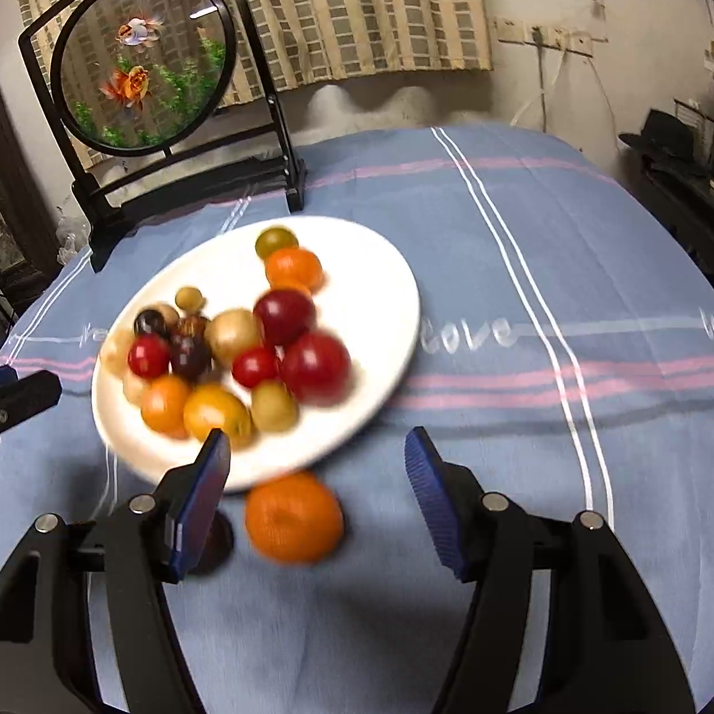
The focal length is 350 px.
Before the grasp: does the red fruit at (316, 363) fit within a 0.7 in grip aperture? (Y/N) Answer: N
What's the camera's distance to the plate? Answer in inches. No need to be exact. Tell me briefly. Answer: The depth of the plate is 10 in.
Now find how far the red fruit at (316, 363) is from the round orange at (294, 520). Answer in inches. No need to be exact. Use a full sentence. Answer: A string stretched from the round orange at (294, 520) to the red fruit at (316, 363) would measure 3 in.
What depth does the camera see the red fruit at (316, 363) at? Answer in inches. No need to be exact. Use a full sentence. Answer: Measured from the camera, the red fruit at (316, 363) is 7 in away.
